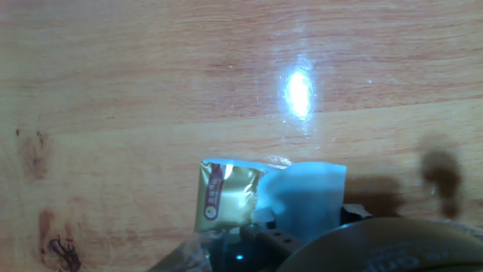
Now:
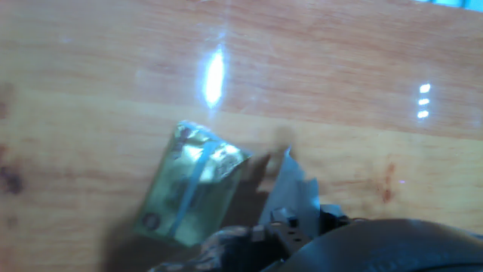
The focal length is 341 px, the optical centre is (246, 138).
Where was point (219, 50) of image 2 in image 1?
[301, 21]
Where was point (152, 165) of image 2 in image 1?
hidden
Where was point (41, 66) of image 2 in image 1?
[77, 101]
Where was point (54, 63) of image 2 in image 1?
[91, 95]
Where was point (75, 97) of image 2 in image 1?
[121, 134]
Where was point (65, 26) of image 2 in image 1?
[95, 44]
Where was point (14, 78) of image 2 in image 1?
[49, 123]
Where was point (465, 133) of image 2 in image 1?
out of view
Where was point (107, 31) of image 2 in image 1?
[146, 36]
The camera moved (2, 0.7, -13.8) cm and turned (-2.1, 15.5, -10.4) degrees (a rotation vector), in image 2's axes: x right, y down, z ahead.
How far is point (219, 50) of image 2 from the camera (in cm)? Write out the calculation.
Match in image 1: (301, 21)
Lens distortion: small
Without the rotation = (301, 21) rotated by (2.1, -15.5, 10.4) degrees = (230, 12)
Parallax in y = 12 - 50 = -38 px
Pixels from centre = 12 - 138 = -126 px
Depth = (focal length × move down - pixels from centre × move ahead) / parallax = (341 × 0.7 - (-126) × (-13.8)) / (-38) = (238.7 - 1738.8) / (-38) = -1500.1 / (-38) = 39.5 cm
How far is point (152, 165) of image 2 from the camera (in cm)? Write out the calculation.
Match in image 1: hidden, so can't triangulate
Depth ≈ 40.0 cm
